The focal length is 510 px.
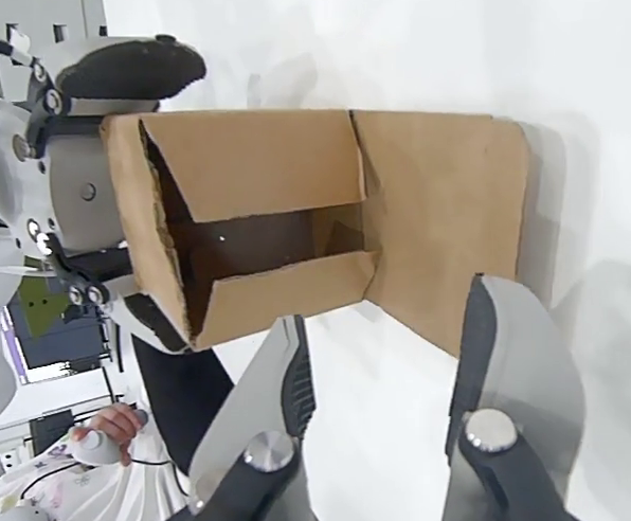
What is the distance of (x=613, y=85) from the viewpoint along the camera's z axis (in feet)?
0.343

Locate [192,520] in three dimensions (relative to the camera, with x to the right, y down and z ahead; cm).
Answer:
(-1.9, 3.9, 7.6)

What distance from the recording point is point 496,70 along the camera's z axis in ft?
0.443

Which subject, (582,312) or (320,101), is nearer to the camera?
(582,312)

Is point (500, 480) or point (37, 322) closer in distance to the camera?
point (500, 480)

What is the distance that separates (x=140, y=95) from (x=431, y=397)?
170 millimetres

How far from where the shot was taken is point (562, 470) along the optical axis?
0.260 ft

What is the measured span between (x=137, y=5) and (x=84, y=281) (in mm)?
308

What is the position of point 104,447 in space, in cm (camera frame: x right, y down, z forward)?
(-34.2, 29.9, 83.8)

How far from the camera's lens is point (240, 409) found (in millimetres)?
102

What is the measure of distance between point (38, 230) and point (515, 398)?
0.796 feet

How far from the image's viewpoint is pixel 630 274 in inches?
4.25

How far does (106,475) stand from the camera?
0.888m

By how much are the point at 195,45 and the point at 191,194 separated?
0.738 ft

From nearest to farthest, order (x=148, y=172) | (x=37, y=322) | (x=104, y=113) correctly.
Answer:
(x=148, y=172) → (x=104, y=113) → (x=37, y=322)

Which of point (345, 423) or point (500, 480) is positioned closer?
point (500, 480)

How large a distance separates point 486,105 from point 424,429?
13.5 centimetres

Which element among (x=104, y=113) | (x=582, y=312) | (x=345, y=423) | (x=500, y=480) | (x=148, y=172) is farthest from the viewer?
(x=345, y=423)

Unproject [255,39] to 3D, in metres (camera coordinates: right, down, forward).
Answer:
(-0.030, -0.113, 0.274)

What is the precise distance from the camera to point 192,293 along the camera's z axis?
8.01 inches

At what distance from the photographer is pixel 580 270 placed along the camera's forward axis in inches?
4.76

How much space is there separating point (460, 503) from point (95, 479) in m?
0.967

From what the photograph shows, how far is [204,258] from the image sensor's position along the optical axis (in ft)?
0.684
